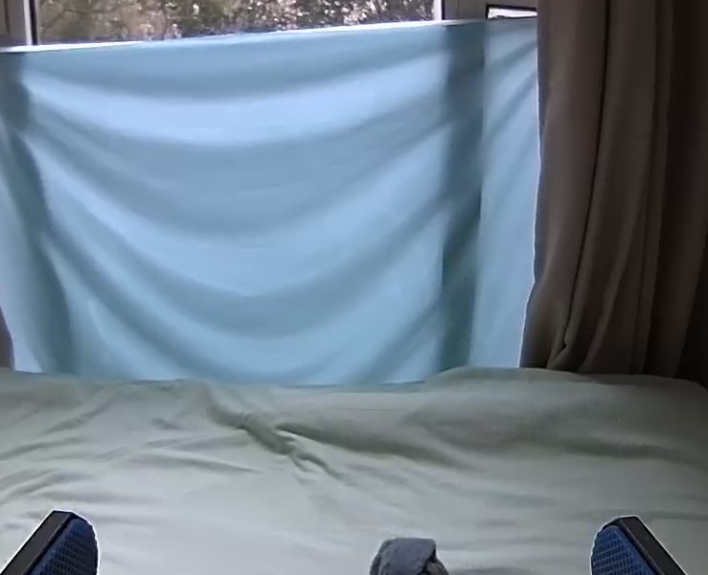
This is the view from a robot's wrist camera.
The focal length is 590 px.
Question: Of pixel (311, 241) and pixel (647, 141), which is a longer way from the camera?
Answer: pixel (311, 241)

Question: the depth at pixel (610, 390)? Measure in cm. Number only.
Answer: 89.0

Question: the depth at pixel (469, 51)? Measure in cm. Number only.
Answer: 100.3

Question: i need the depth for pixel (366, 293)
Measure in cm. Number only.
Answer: 119.0

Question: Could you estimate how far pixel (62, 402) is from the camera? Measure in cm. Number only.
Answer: 96.4

